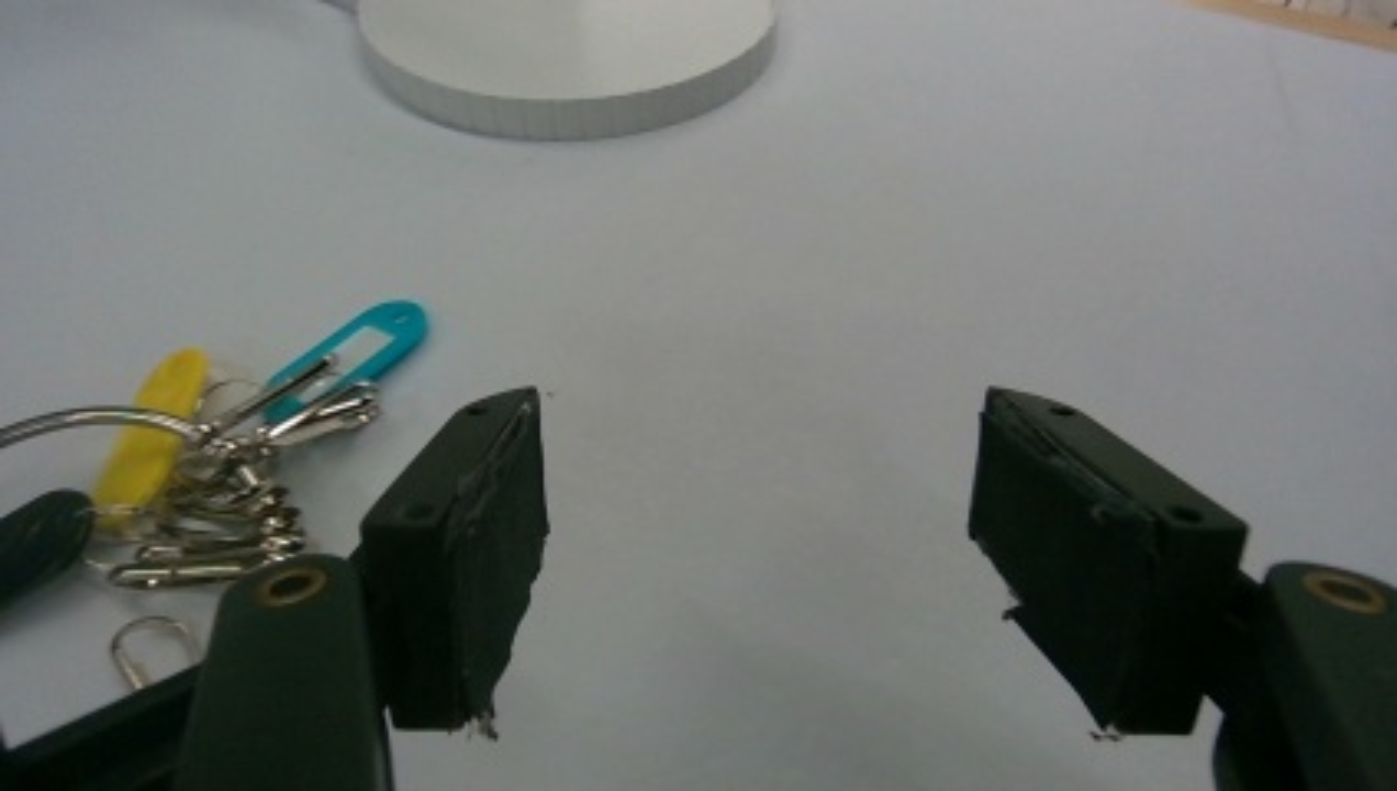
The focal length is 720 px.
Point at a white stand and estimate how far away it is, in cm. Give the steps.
Position in the image: (535, 70)
Opposite edges: (373, 69), (762, 69)
Span in the image = 762 - 373 = 389 px
True span ~ 14.6 cm
Depth = focal length * true span / span in the image = 720 * 14.6 / 389 = 27.0 cm
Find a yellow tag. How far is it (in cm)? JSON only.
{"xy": [143, 456], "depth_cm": 16.2}
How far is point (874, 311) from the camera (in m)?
0.207
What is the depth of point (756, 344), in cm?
19.8
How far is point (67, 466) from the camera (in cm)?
16.9
